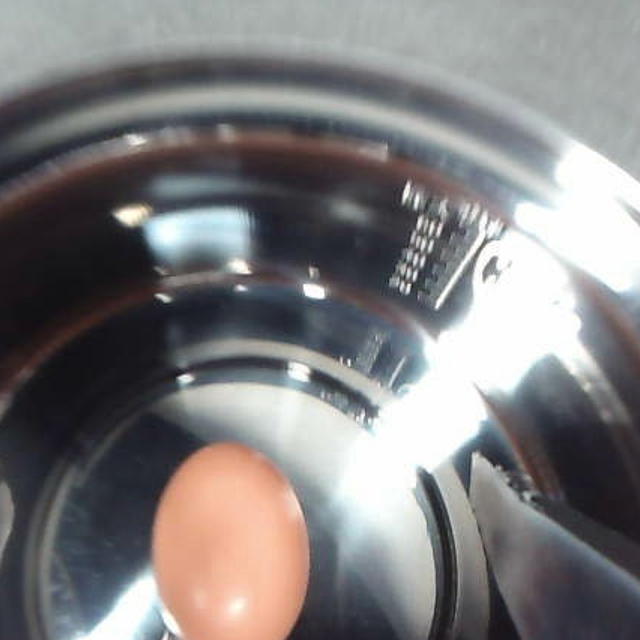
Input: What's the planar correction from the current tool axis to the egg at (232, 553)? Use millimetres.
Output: 4 millimetres to the left; 35 millimetres down
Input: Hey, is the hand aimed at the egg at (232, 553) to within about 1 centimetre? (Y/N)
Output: N
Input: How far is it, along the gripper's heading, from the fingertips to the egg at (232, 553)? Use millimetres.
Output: Roughly 24 millimetres
